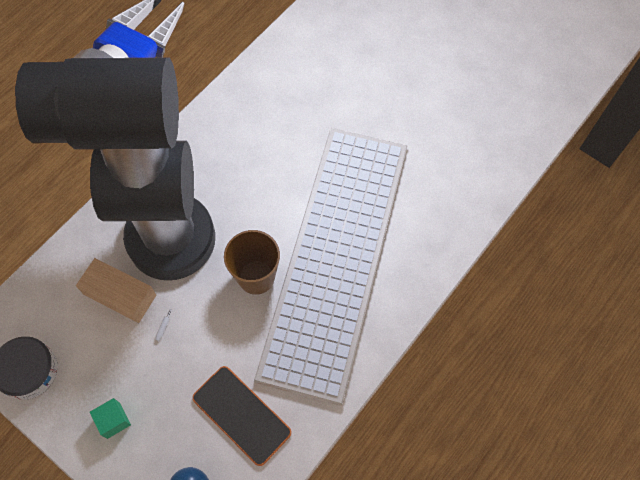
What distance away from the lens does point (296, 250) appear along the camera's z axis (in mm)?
1118

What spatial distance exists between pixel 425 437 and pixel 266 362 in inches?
34.65

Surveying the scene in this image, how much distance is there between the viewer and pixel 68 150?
2105 millimetres

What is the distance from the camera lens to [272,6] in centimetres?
231.2

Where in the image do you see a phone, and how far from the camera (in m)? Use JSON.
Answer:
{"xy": [242, 415], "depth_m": 1.026}

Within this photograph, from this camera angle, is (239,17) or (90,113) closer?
(90,113)

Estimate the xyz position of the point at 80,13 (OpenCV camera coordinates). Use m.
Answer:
(-0.751, -0.710, 2.296)

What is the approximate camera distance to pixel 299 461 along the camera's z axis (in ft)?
3.316

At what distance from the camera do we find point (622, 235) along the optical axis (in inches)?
79.28

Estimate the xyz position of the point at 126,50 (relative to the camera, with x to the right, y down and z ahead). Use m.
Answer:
(-0.268, -0.263, 1.016)

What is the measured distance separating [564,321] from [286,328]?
3.598 ft

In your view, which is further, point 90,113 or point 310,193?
point 310,193

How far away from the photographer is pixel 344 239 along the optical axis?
1.122 metres

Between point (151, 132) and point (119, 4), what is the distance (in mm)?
1685

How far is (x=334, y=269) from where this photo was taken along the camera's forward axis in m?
1.103

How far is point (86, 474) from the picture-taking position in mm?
1002

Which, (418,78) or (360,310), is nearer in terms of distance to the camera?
(360,310)

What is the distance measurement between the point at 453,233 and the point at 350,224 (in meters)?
0.163

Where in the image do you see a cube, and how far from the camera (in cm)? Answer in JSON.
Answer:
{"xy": [110, 418], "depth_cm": 99.6}
